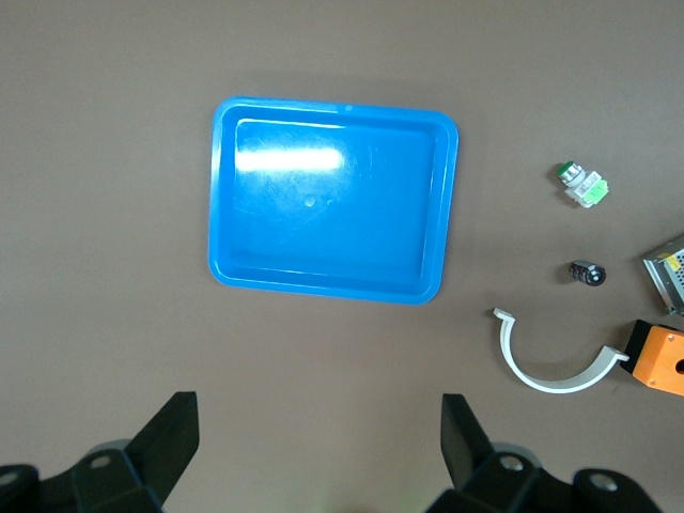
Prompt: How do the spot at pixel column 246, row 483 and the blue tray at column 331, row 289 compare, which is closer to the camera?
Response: the blue tray at column 331, row 289

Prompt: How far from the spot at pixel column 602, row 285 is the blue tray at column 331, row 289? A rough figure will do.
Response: 15 inches

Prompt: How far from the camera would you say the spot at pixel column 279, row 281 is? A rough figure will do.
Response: 23 inches

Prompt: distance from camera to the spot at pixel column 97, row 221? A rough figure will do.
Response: 25 inches

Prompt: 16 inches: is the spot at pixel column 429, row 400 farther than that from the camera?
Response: yes

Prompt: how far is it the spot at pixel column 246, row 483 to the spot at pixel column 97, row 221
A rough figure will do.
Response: 19 inches

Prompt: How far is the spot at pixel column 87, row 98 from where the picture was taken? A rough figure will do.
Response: 23 inches

